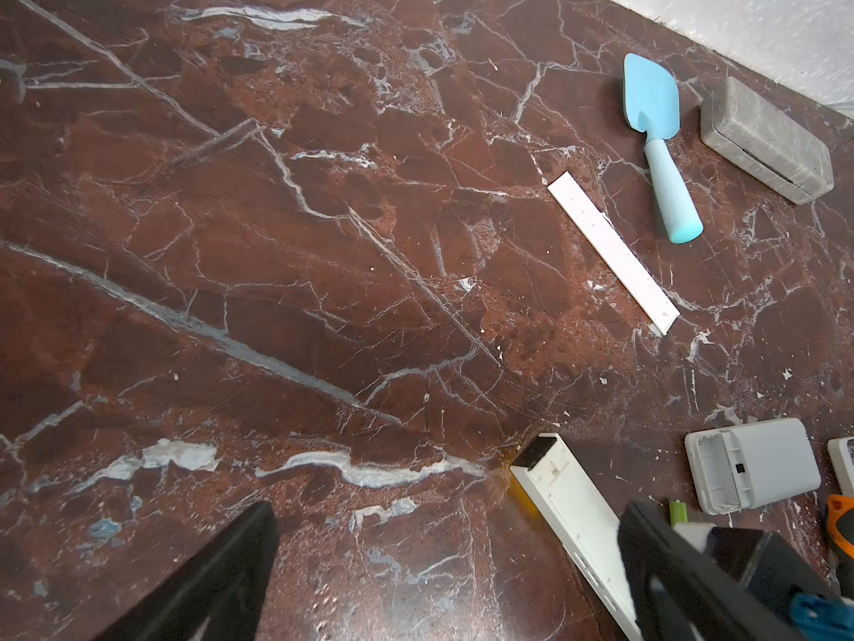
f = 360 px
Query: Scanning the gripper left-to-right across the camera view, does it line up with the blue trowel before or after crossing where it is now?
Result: After.
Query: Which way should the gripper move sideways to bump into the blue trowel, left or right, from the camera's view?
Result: Right.
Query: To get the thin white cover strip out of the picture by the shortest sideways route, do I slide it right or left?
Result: Right.
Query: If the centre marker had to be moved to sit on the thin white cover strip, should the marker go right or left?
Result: Right.
